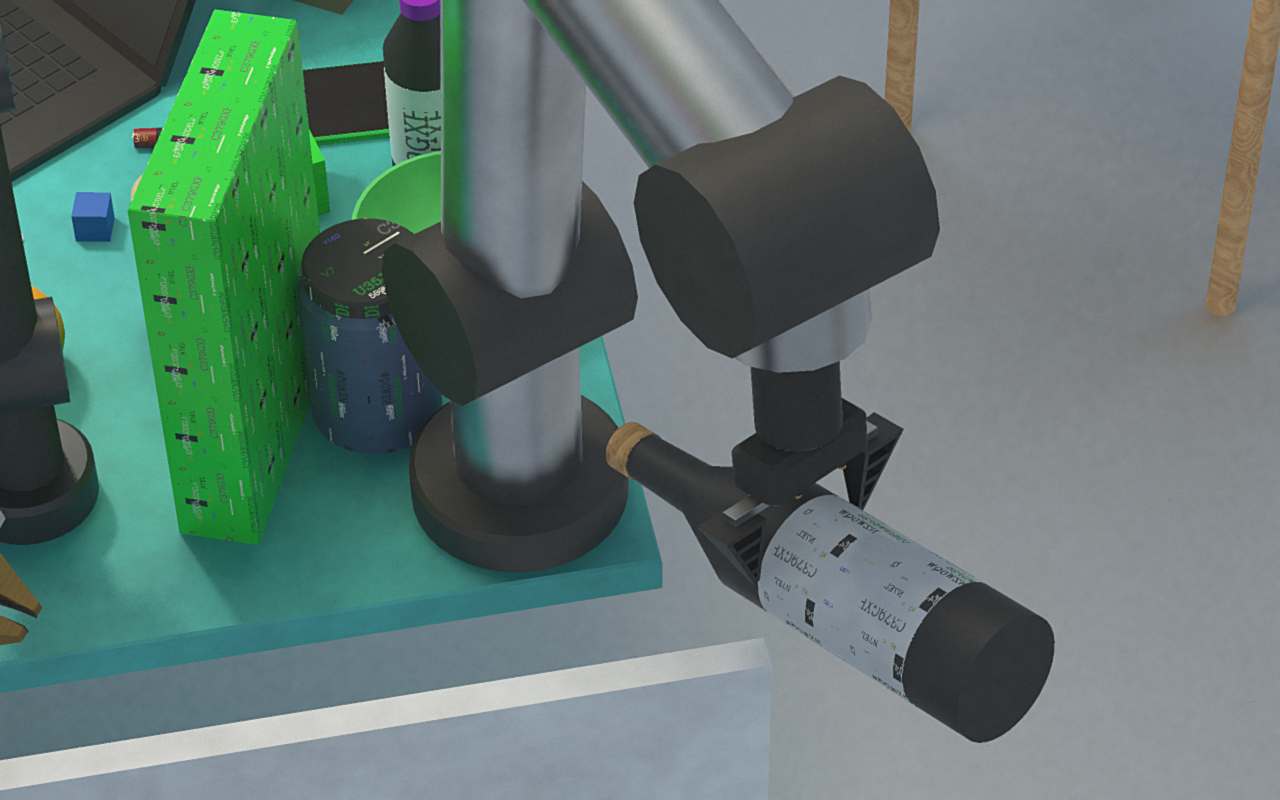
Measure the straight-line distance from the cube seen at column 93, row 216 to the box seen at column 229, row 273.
About 0.37 m.
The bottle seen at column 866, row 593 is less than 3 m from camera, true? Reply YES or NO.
YES.
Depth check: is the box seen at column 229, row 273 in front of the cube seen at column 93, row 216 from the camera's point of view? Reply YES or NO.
YES.
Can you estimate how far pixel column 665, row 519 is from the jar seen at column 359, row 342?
About 0.91 m.
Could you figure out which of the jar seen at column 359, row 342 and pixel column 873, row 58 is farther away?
Pixel column 873, row 58.
